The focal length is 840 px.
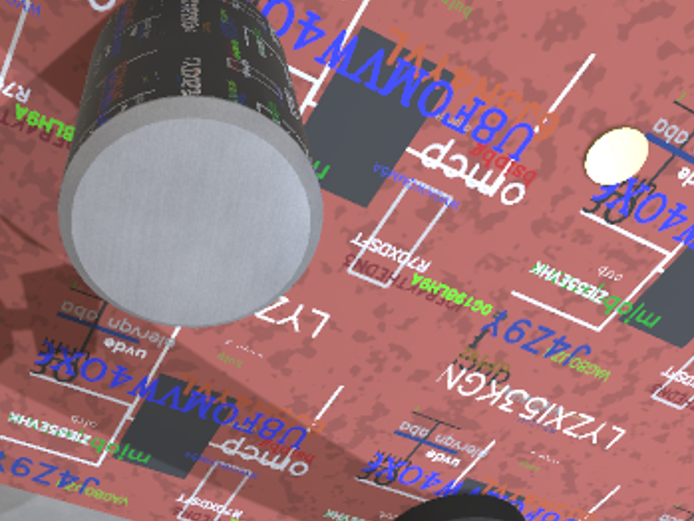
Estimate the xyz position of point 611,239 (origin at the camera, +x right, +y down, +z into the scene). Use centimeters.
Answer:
(11.6, -0.8, 39.4)

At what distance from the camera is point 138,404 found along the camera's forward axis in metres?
0.405

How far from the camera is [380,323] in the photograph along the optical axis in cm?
40.0

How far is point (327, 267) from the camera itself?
0.378 m

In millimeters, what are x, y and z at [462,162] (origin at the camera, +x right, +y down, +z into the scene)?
(46, -40, 360)

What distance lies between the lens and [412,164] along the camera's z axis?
0.357m

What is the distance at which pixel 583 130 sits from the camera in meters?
0.361

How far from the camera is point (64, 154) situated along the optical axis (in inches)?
12.91

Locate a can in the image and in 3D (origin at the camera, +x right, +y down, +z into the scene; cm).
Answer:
(189, 162), at (-4.1, -2.6, 21.9)

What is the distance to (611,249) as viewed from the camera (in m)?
0.397

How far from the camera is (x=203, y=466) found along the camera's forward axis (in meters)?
0.436

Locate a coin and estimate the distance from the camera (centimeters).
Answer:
[615, 156], 36.8 centimeters
